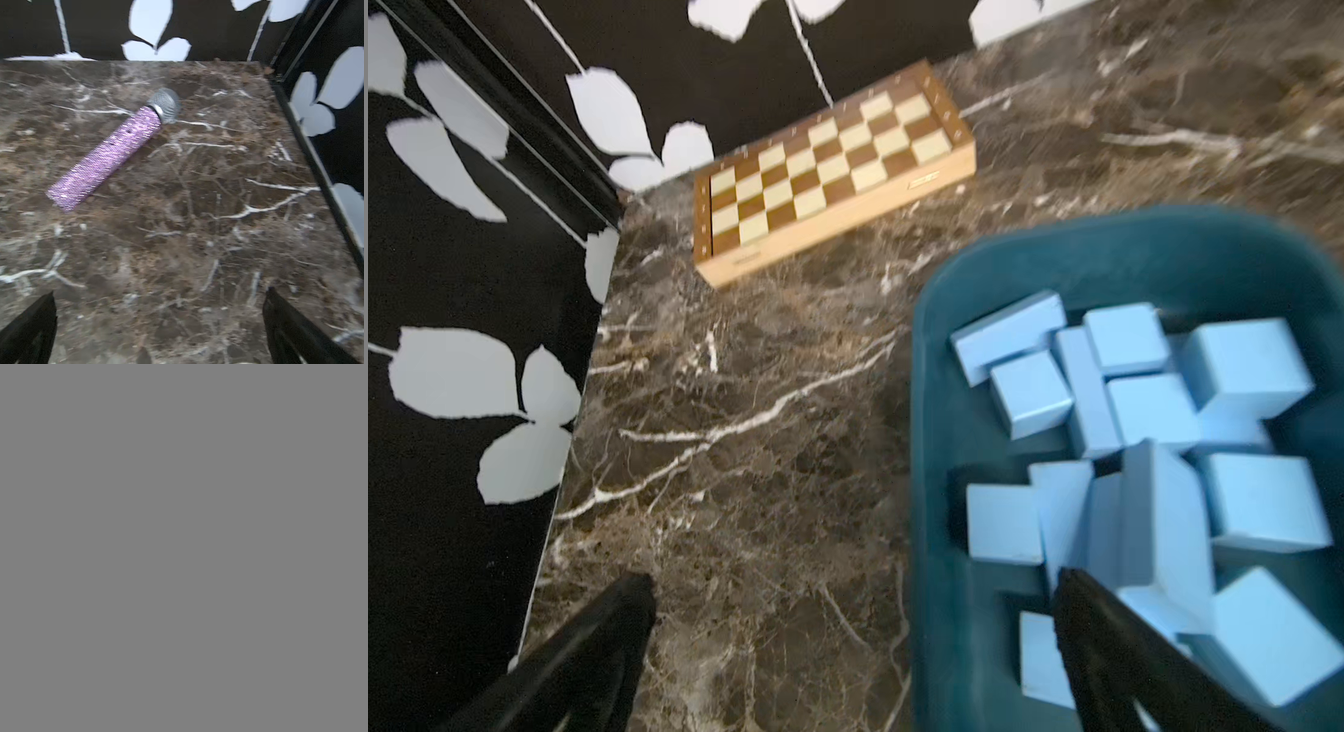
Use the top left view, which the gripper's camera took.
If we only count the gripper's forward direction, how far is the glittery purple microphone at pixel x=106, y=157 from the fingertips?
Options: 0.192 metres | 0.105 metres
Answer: 0.192 metres
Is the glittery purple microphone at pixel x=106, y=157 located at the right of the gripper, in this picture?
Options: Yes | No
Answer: No
